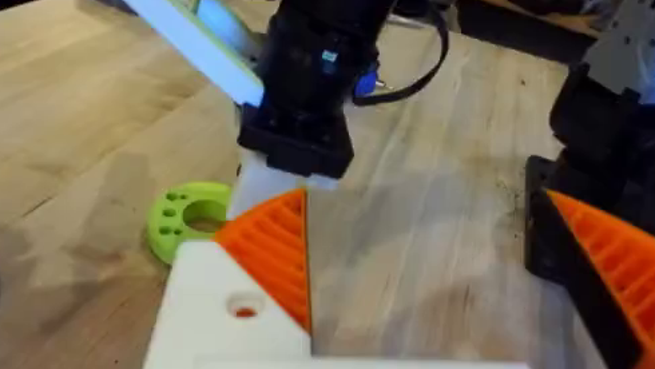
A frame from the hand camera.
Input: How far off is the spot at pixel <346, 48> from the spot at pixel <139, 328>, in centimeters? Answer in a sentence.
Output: The spot at pixel <139, 328> and the spot at pixel <346, 48> sit about 21.7 cm from each other.
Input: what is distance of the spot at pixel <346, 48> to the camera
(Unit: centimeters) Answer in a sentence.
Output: Looking through the camera, the spot at pixel <346, 48> is about 24.9 cm away.
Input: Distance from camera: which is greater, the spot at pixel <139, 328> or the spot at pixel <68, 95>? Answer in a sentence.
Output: As for the spot at pixel <139, 328> and the spot at pixel <68, 95>, the farther away is the spot at pixel <68, 95>.
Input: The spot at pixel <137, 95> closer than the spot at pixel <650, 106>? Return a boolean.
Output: false
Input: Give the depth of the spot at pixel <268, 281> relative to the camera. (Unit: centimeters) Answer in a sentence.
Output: The z-distance from the camera to the spot at pixel <268, 281> is 11.9 cm.
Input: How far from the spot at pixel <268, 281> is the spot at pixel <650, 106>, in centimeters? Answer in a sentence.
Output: The distance of the spot at pixel <650, 106> from the spot at pixel <268, 281> is about 39.6 cm.
